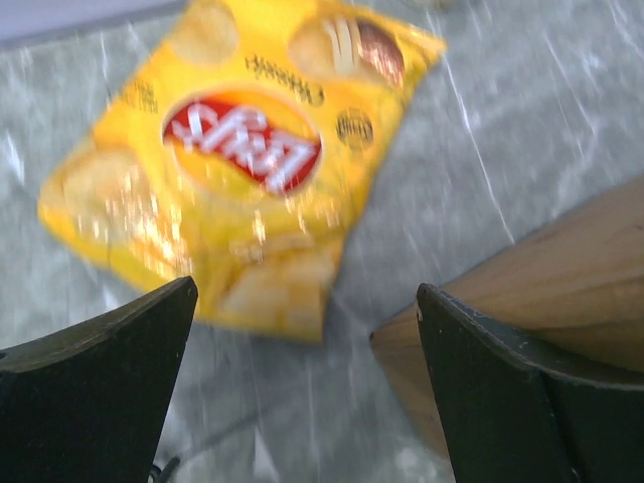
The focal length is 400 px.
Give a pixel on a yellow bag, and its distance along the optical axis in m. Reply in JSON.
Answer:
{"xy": [242, 172], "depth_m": 0.220}

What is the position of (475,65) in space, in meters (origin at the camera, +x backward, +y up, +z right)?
(-0.321, 0.146, 0.127)

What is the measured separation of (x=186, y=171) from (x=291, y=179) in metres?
0.06

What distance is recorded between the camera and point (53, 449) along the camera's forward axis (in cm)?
7.3

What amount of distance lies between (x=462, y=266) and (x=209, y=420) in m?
0.18

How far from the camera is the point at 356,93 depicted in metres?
0.26

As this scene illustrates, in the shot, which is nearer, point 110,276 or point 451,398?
point 451,398

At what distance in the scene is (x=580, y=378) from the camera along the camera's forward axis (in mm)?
62

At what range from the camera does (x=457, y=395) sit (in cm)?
10.7

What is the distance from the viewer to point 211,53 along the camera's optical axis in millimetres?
239

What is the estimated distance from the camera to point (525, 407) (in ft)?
0.23

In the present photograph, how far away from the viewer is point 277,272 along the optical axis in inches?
8.10

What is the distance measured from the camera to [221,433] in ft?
0.68

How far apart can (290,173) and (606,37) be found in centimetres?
35.3

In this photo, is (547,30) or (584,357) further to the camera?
(547,30)

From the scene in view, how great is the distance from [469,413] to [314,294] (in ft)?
0.36

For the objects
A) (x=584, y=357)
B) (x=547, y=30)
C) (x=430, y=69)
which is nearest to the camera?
(x=584, y=357)

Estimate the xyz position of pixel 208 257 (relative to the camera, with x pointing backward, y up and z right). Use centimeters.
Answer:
(-20.7, -0.7, -5.9)
